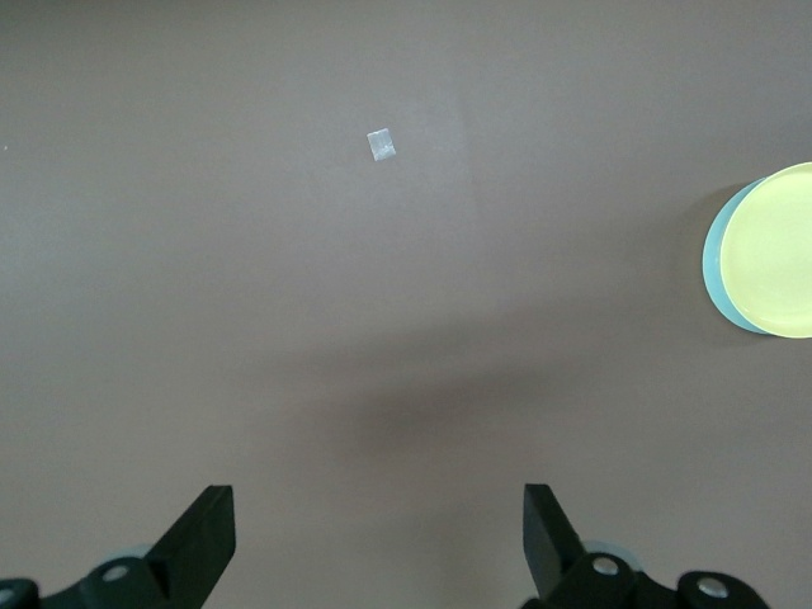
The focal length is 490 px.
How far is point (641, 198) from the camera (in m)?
0.530
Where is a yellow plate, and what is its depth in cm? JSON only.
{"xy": [775, 251], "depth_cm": 52.2}
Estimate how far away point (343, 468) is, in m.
0.587
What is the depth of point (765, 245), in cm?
52.1
